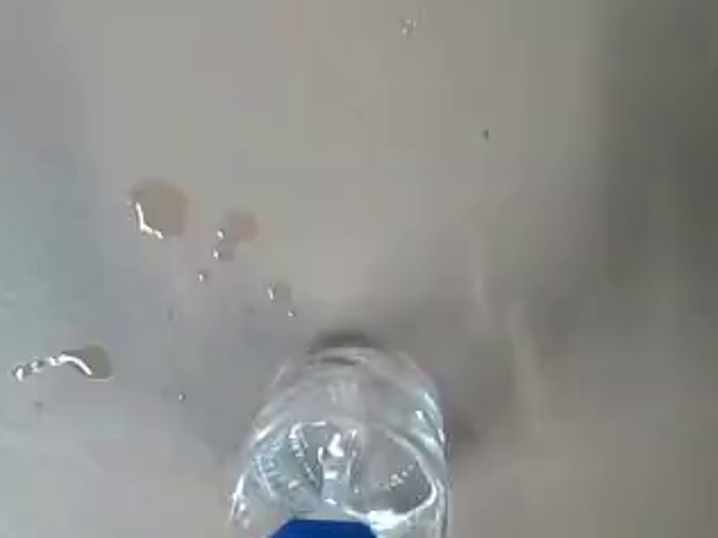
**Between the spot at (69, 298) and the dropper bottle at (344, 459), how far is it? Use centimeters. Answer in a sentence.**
The direct distance between the dropper bottle at (344, 459) and the spot at (69, 298) works out to 11.5 cm.

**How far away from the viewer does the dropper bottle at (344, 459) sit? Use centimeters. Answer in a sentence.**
The scene depth at the dropper bottle at (344, 459) is 20.4 cm.

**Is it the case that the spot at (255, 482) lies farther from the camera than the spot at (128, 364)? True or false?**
False.

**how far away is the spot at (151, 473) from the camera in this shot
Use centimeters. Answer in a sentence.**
Seen from the camera, the spot at (151, 473) lies at a depth of 28.1 cm.

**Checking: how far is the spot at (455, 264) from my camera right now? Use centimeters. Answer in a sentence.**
Measured from the camera, the spot at (455, 264) is 26.1 cm away.

